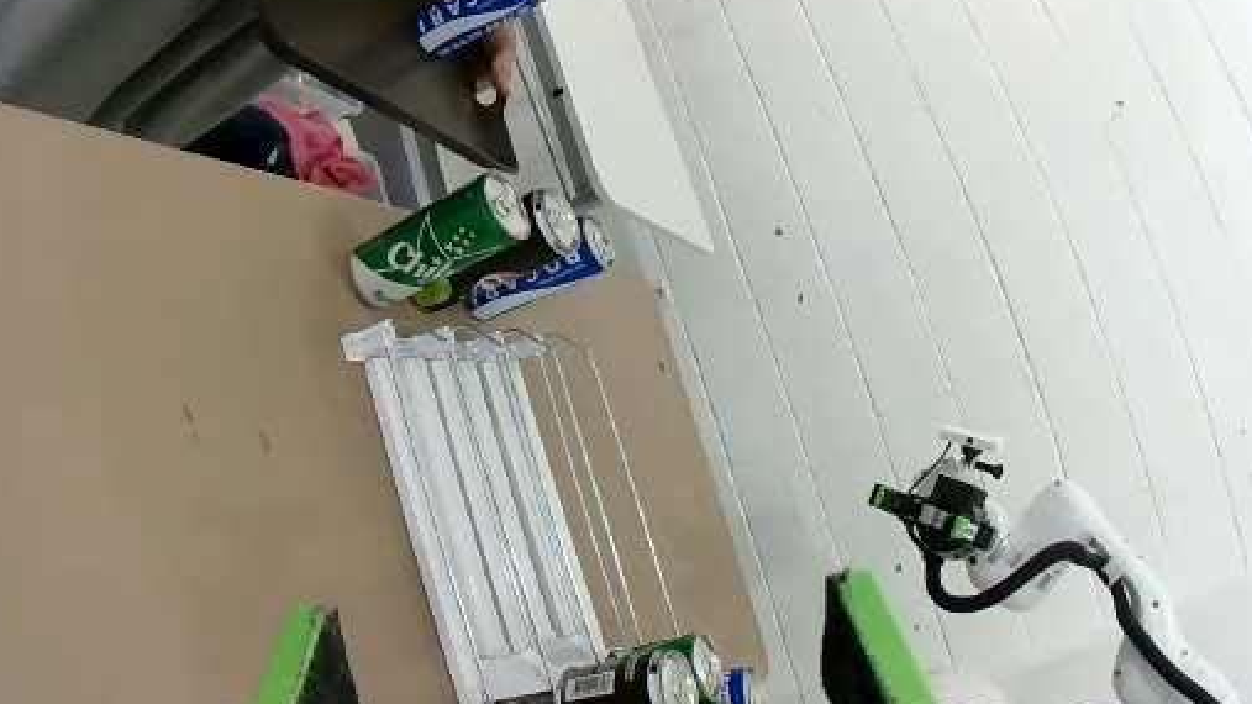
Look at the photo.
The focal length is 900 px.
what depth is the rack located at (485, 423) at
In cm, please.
71.5 cm
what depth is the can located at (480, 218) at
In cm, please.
58.2 cm
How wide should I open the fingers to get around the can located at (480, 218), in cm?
4.7 cm
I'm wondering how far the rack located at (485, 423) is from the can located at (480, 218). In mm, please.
200 mm
